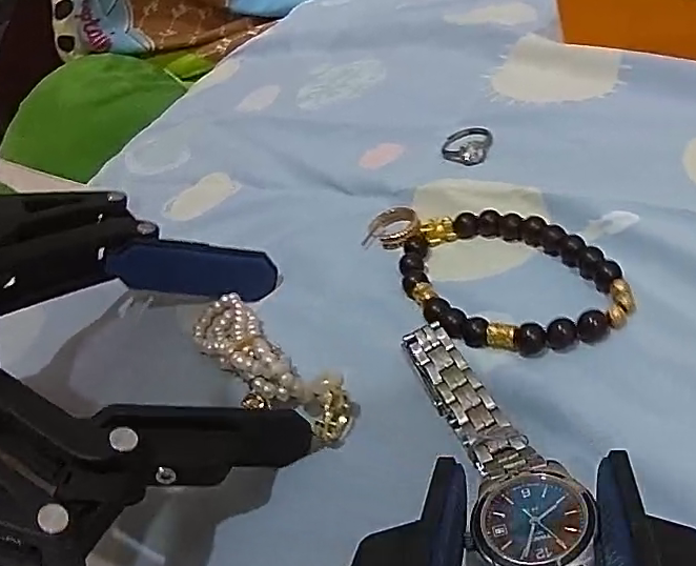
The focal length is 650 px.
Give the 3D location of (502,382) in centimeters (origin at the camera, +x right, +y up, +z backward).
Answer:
(3.8, -2.5, -15.9)

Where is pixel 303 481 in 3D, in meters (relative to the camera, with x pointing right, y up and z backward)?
(-0.013, -0.050, -0.164)

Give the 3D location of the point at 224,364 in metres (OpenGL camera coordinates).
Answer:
(-0.040, -0.025, -0.207)

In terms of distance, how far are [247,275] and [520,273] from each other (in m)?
0.093

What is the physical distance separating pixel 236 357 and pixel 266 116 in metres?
0.178

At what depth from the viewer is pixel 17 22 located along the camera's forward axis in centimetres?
64.4

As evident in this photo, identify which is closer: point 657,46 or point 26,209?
point 26,209

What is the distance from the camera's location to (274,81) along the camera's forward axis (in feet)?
1.233

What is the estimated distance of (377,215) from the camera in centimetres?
23.4

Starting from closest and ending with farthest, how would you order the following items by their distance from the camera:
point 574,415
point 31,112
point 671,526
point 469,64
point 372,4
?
point 671,526 < point 574,415 < point 469,64 < point 372,4 < point 31,112

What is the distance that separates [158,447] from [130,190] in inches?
9.29

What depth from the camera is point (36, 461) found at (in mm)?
130

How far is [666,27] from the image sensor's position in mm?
226

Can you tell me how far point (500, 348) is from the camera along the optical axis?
167 millimetres

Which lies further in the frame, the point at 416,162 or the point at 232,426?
the point at 416,162

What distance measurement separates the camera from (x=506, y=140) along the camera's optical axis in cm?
23.5

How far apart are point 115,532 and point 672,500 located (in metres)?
0.155

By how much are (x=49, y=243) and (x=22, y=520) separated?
0.105 m

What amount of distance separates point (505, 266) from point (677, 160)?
7.0 centimetres

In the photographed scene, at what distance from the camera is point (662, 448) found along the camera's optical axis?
0.127 metres

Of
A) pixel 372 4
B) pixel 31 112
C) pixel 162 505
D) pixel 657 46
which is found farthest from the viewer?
pixel 31 112

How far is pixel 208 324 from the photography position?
0.225 metres
